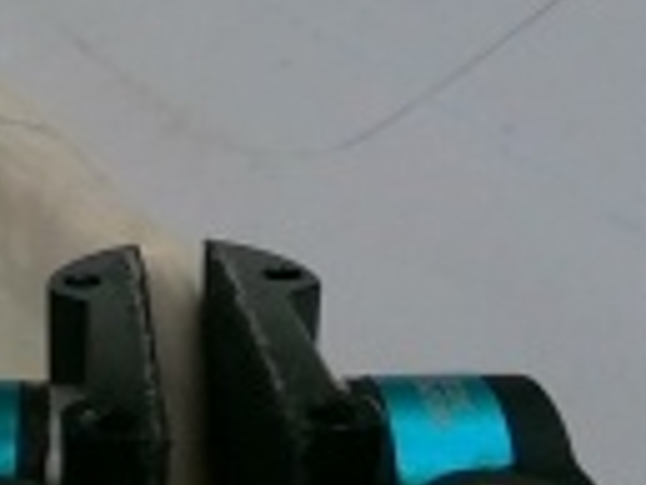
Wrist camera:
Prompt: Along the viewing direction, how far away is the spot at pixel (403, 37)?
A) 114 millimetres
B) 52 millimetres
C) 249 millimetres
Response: C

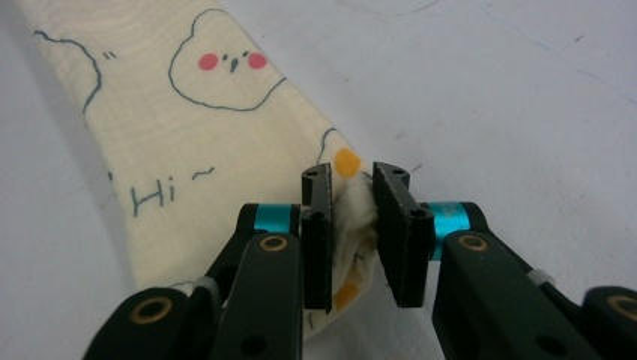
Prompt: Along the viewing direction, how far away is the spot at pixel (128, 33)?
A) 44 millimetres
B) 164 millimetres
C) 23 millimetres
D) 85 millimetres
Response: B

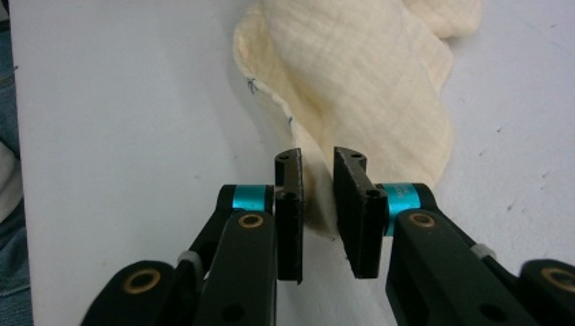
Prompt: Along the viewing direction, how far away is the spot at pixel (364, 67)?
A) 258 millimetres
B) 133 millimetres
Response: B

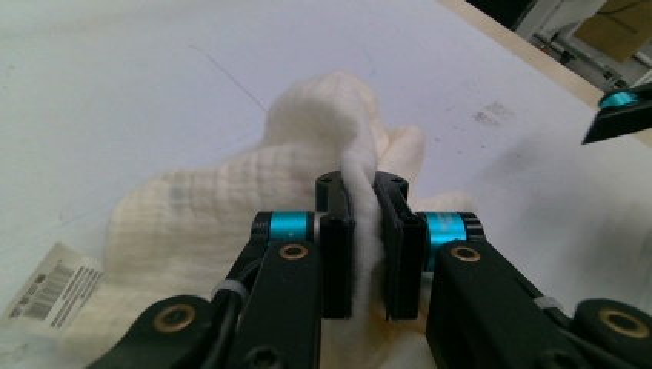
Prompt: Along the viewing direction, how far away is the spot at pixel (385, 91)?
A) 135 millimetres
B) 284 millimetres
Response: B

